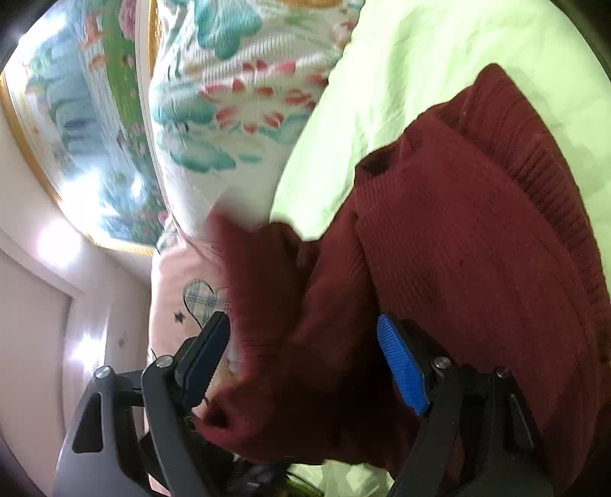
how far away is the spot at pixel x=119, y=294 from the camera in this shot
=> 1.948 m
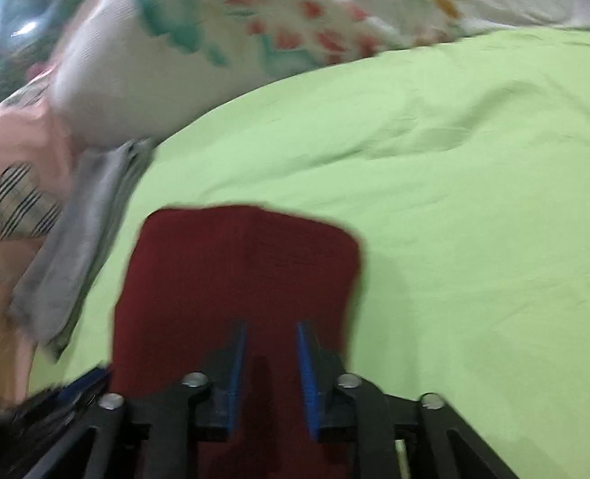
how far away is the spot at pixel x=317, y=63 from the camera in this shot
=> 0.379 m
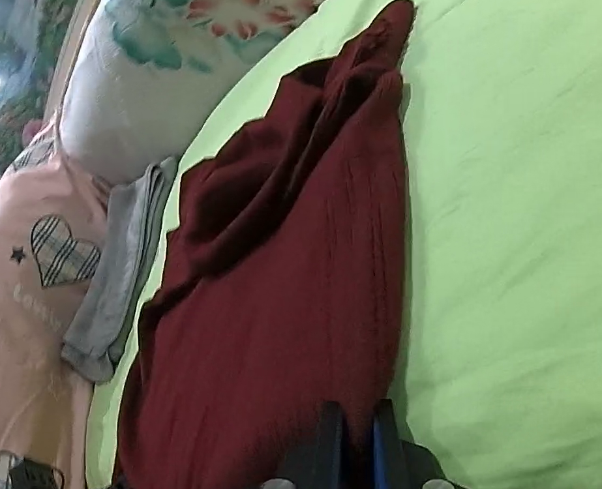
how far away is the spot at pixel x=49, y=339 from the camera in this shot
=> 0.759 m
